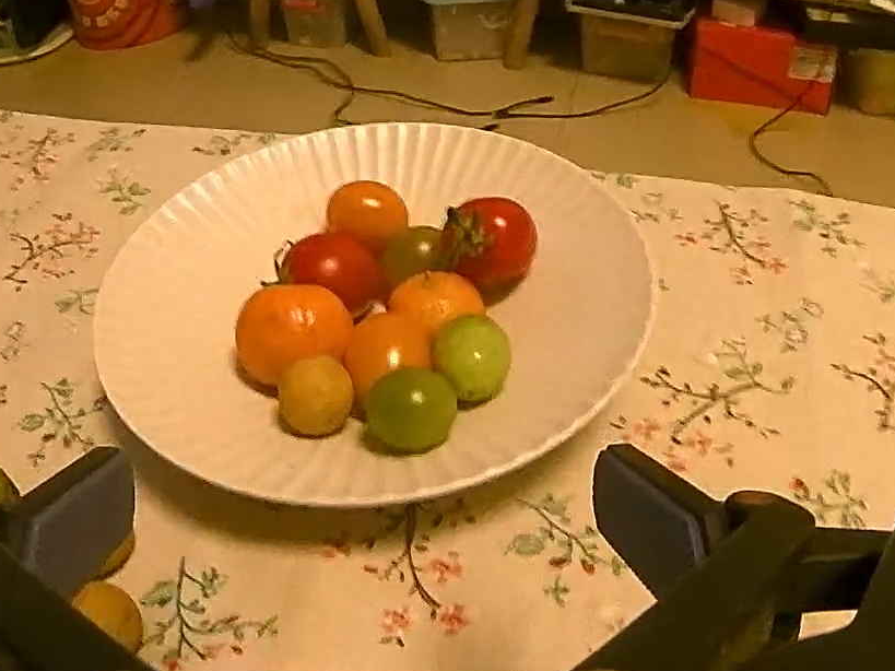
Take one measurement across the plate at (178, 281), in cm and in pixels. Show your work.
Physical size ≈ 20.6 cm
Edge pixels: (98, 372), (647, 258)
Size in pixels = sqrt((647 - 98)^2 + (372 - 258)^2) = 561 px
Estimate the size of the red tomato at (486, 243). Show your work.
Physical size ≈ 3.6 cm
Edge pixels: (444, 243), (537, 243)
Size in pixels = 537 - 444 = 93 px
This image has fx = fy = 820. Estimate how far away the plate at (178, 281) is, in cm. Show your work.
Distance from the camera = focal length * physical size / size in pixels = 820 * 20.6 / 561 = 30.1 cm
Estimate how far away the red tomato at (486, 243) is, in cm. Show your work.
Distance from the camera = focal length * physical size / size in pixels = 820 * 3.6 / 93 = 31.7 cm
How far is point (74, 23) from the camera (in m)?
1.493
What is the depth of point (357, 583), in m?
0.245
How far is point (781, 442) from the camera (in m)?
0.264
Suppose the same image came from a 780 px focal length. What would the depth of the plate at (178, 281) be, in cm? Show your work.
Distance from the camera = focal length * physical size / size in pixels = 780 * 20.6 / 561 = 28.6 cm
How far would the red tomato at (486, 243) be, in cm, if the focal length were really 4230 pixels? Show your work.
Distance from the camera = focal length * physical size / size in pixels = 4230 * 3.6 / 93 = 163.7 cm
